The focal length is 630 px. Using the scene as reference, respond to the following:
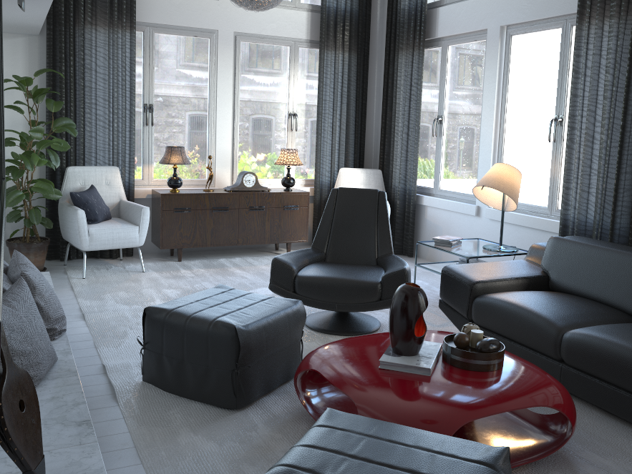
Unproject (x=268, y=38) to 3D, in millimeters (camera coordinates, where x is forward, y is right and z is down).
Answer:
(6050, -465, -1928)

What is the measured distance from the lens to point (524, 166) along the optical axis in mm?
4953

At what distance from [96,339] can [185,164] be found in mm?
2232

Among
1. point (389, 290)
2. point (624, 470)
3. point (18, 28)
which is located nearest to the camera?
point (624, 470)

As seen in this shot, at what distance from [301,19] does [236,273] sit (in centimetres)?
267

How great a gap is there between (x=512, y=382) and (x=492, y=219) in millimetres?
3006

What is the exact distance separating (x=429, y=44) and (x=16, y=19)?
355 cm

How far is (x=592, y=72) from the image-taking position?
4.11m

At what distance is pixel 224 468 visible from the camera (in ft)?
7.55

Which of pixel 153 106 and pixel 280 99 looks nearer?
pixel 153 106

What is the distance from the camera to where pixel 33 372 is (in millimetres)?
2520

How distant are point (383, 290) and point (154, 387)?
4.48ft

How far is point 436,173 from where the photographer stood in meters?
5.93

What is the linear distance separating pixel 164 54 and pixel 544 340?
419cm

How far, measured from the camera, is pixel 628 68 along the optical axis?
388 cm

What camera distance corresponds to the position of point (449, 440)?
1791mm

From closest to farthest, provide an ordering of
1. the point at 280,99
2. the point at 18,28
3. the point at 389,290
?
the point at 389,290 < the point at 18,28 < the point at 280,99

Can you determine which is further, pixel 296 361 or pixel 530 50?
pixel 530 50

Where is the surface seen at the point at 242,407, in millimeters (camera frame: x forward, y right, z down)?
(2783, -318, 735)

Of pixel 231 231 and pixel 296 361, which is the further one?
pixel 231 231

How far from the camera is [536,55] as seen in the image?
15.7ft

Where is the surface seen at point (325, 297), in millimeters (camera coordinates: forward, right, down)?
(3678, 54, 349)

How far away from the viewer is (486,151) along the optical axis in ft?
17.2
